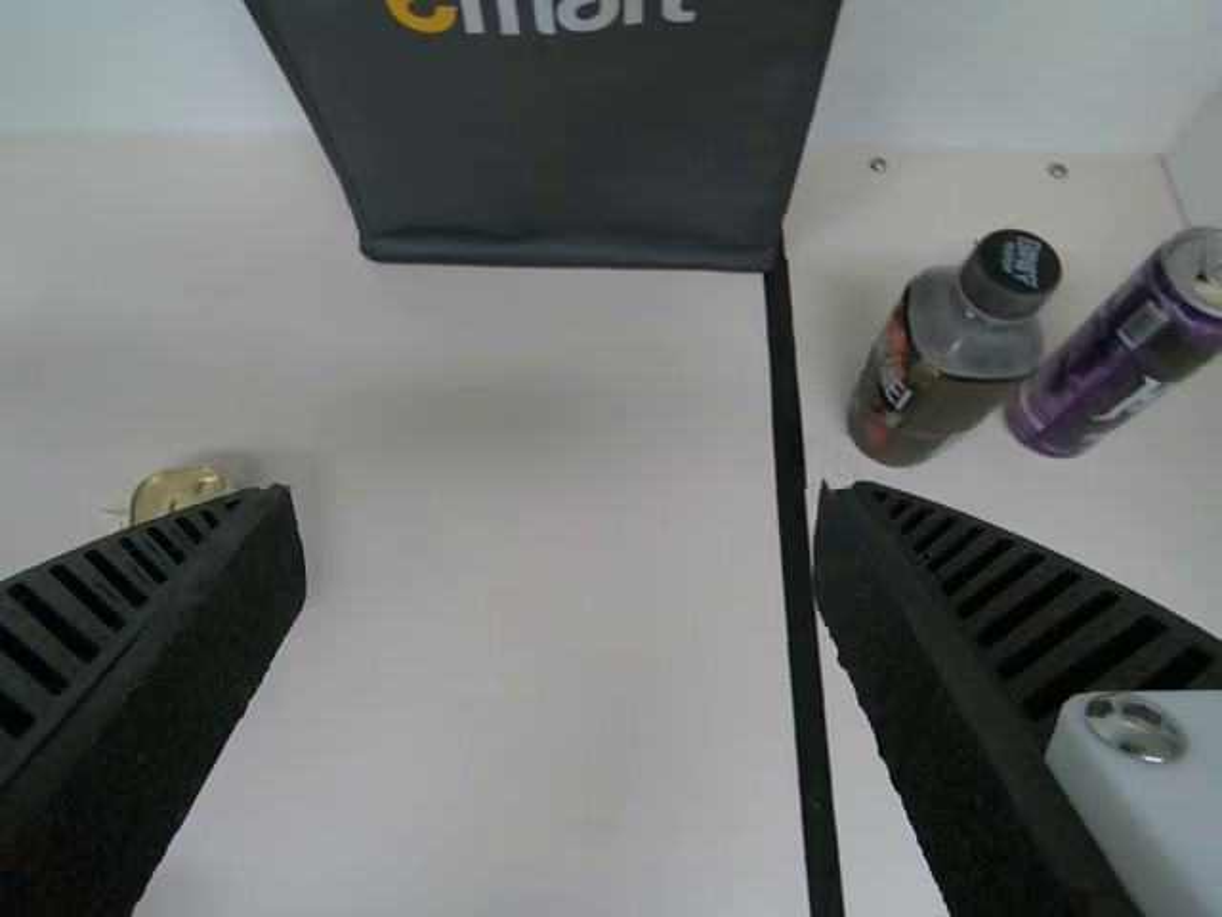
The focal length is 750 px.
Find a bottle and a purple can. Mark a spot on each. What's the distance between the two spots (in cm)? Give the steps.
Bottle: at (961, 339), depth ≈ 36.7 cm
Purple can: at (1156, 333), depth ≈ 37.0 cm
Gap across the image ≈ 10.0 cm
Depth gap = 37.0 − 36.7 = 0.3 cm
Distance = √(gap across the image² + depth gap²) = √(10.0² + 0.3²) = 10.0 cm
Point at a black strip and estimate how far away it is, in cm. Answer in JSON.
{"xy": [783, 354], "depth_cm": 51.5}
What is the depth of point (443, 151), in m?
0.46
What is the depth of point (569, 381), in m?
0.50
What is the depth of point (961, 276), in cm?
35.6
